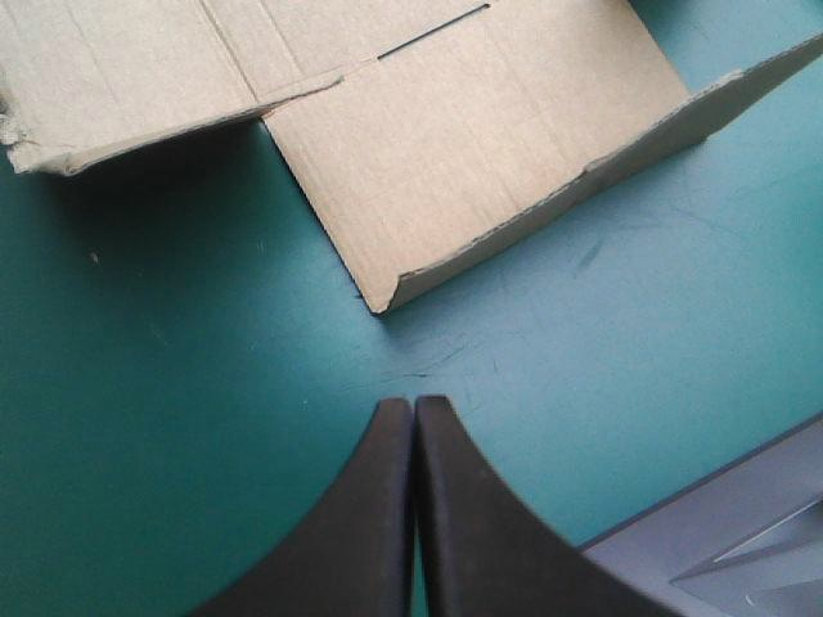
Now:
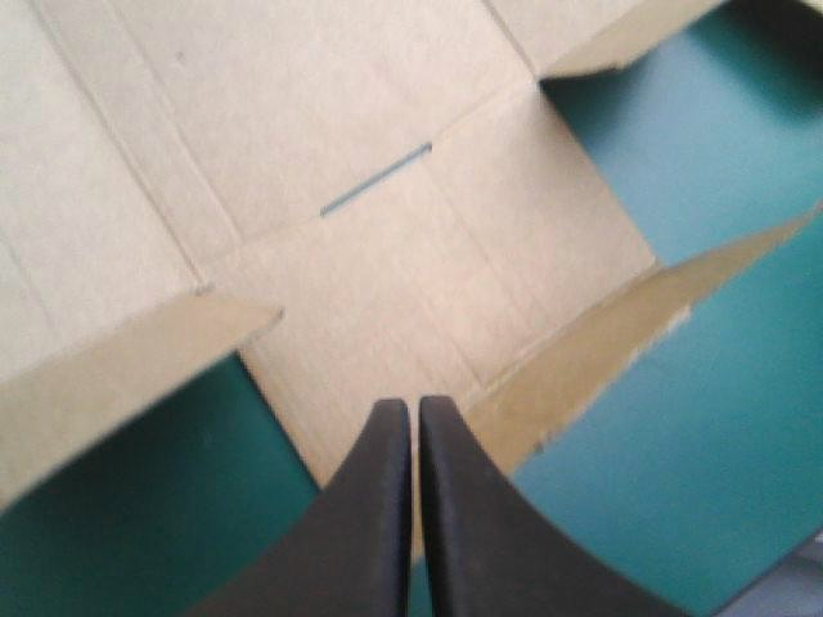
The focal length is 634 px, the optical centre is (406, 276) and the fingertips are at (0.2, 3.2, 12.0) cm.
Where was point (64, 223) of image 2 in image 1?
[142, 40]
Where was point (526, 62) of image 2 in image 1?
out of view
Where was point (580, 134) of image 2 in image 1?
[640, 6]
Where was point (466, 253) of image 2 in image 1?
[517, 102]
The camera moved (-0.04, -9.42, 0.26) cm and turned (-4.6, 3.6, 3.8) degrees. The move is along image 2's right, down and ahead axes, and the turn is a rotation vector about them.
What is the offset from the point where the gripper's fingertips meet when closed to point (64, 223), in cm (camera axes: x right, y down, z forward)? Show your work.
Match in image 1: (142, 40)
Lens distortion: small
Corrected for the turn = (142, 40) rotated by (4.6, -3.6, -3.8) degrees = (66, -7)
Disparity in y = -7 - 223 = -230 px
Pixels from centre = -7 - 276 = -283 px
Depth = (focal length × move down - pixels from centre × move ahead) / disparity = (634 × (-9.42) - (-283) × 0.26) / (-230) = (-5972.28 - (-73.58)) / (-230) = -5898.7 / (-230) = 25.6 cm
Right of the camera ≈ -13.6 cm
Down from the camera ≈ -2.2 cm
From the fingertips = (right, down, depth) - fingertips = (-13.6, -2.2, 25.6) - (0.2, 3.2, 12.0) = (-13.8, -5.4, 13.6) cm
Is that point where the fingertips would close? no
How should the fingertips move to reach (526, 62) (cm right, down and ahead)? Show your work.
Match in image 1: out of view, so can't triangulate
Depth ≈ 29.8 cm
Right of the camera = (x - centre x) × depth / focal length = (526 - 406) × 29.8 / 634 = 5.6 cm
Down from the camera = (y - centre y) × depth / focal length = (62 - 276) × 29.8 / 634 = -10.1 cm
From the fingertips = (right, down, depth) - fingertips = (5.6, -10.1, 29.8) - (0.2, 3.2, 12.0) = (5.4, -13.3, 17.8) cm
Is that point where the fingertips would close? no
